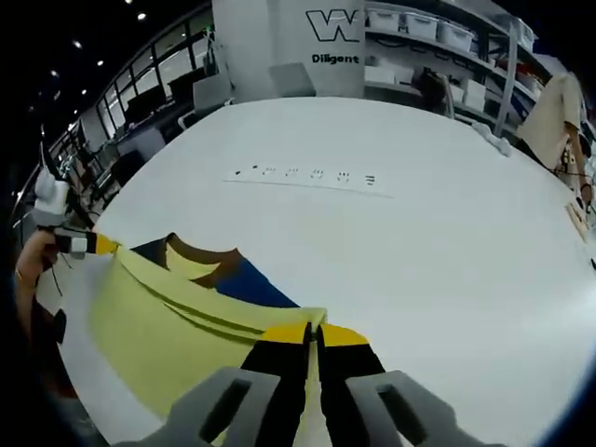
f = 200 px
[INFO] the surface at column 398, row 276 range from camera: 185 mm
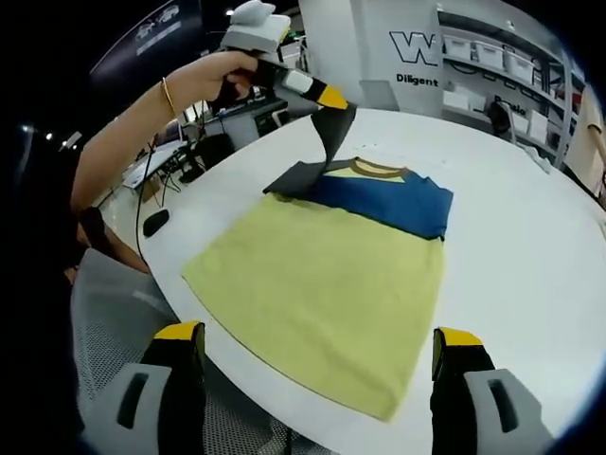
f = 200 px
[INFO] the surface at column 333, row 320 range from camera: 208 mm
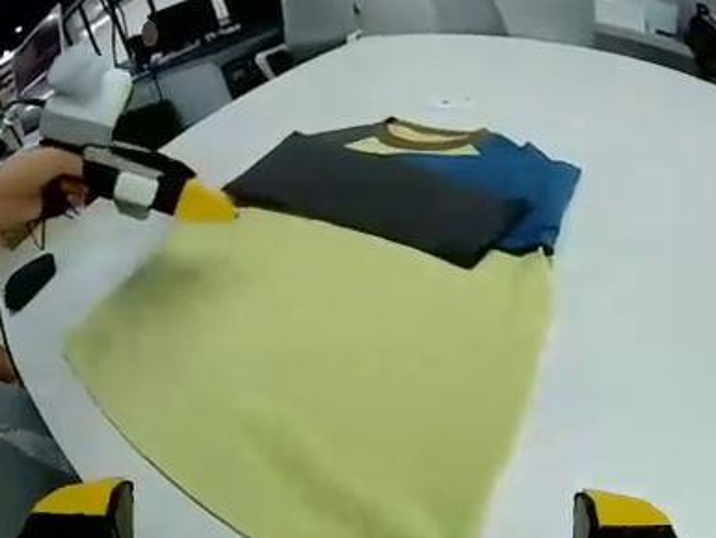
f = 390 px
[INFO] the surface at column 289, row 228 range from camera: 349 mm
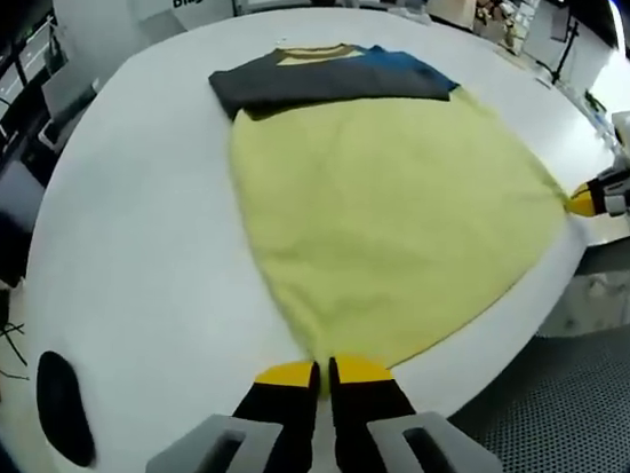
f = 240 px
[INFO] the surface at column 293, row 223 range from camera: 159 mm
